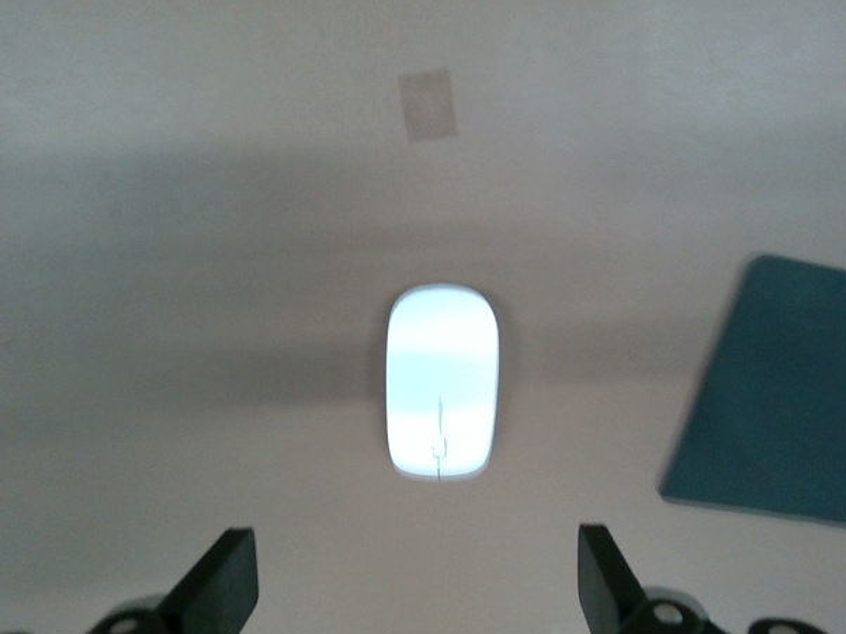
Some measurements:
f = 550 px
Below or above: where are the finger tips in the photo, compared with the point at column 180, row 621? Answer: above
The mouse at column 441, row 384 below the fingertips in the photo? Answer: no
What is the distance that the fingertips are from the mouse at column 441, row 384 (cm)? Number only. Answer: 14
